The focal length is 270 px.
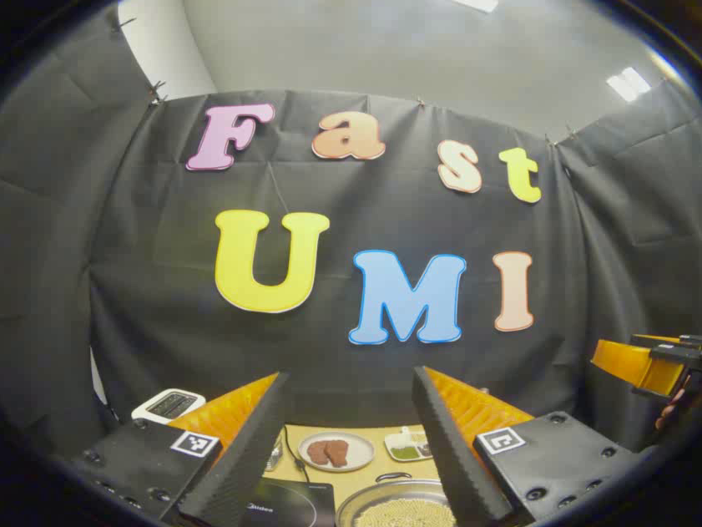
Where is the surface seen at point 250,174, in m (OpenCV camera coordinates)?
(-0.332, -0.333, 0.794)

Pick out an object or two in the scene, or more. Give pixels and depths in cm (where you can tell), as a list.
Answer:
- black induction cooktop (290, 514)
- round plate (335, 452): 58.3 cm

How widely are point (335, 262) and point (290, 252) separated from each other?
14.2 centimetres

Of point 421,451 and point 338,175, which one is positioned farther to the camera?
point 338,175

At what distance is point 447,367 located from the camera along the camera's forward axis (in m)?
0.78

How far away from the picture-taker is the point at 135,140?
0.73 meters

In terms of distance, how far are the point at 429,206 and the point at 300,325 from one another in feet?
1.93

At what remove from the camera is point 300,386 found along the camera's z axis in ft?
2.46

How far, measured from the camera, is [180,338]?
71.2 centimetres

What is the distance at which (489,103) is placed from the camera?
1552 mm

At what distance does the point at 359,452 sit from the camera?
0.60 metres

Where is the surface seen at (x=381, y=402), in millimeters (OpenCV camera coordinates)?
(100, 515, 759)

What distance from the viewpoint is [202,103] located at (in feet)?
2.57

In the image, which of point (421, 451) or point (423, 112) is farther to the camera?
point (423, 112)

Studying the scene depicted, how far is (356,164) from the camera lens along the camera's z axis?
0.83m

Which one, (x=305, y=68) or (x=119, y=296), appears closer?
(x=119, y=296)

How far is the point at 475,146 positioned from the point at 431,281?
0.64 metres

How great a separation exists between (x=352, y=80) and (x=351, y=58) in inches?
9.18
